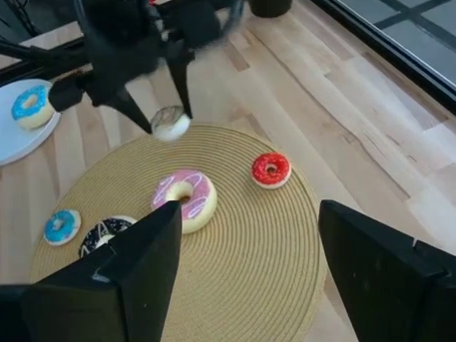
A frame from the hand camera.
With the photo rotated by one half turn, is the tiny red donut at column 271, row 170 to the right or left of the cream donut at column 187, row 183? left
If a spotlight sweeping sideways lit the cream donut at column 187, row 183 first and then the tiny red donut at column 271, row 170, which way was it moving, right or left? right
